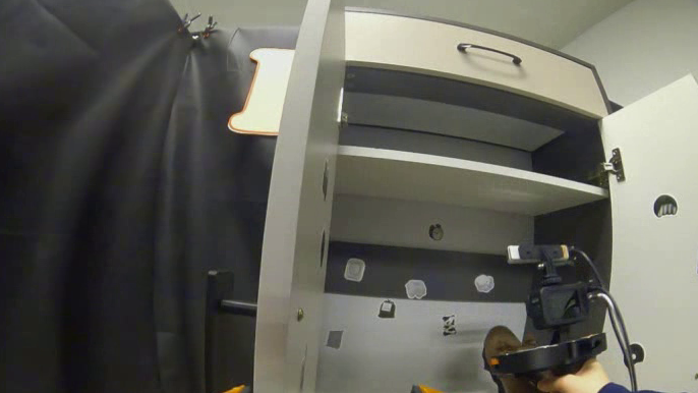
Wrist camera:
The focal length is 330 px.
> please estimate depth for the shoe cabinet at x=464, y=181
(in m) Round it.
Close to 0.54 m.
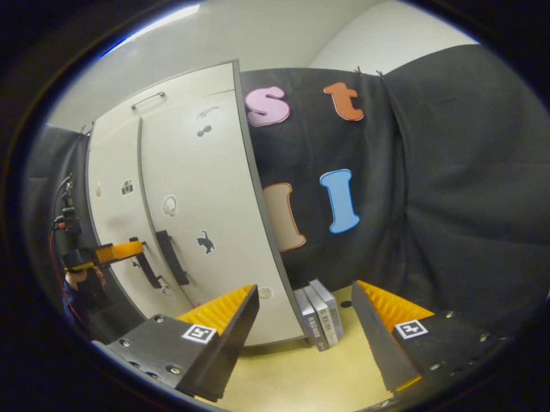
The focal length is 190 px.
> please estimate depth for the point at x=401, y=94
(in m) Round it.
Close to 0.62 m.
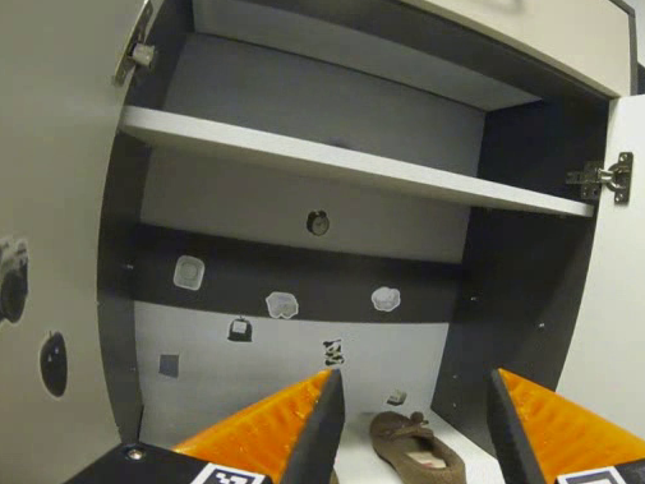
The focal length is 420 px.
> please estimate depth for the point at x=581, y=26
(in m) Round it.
Close to 0.36 m.
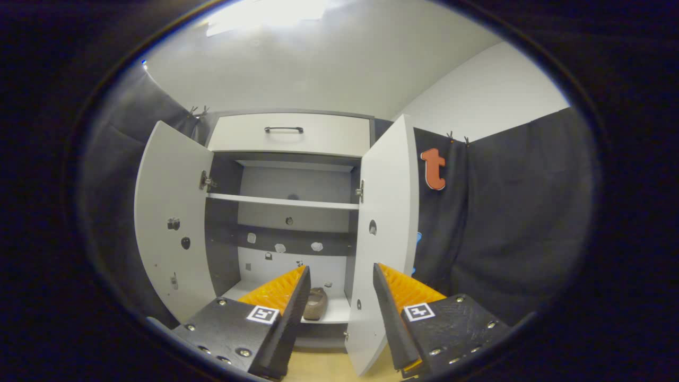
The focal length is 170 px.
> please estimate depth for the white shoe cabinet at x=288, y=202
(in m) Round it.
Close to 0.45 m.
